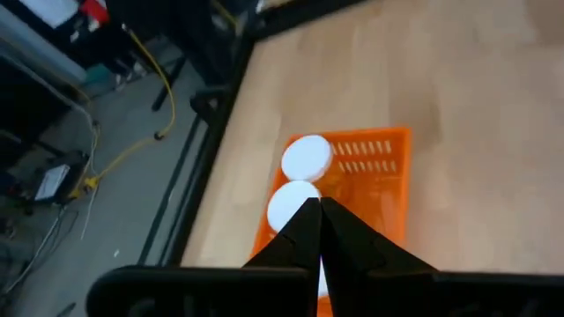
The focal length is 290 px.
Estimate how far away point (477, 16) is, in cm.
31.8
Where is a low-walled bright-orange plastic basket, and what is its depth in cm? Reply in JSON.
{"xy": [373, 150], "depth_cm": 24.8}
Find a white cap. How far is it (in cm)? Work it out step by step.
Position in the image: (308, 154)
Opposite edges: (288, 178), (326, 140)
Apparent size = sqrt((326 - 288)^2 + (178 - 140)^2) = 54 px
Actual size ≈ 4.5 cm
Distance from the camera = focal length * actual size / apparent size = 290 * 4.5 / 54 = 24.2 cm
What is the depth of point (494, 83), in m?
0.27
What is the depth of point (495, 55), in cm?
28.1
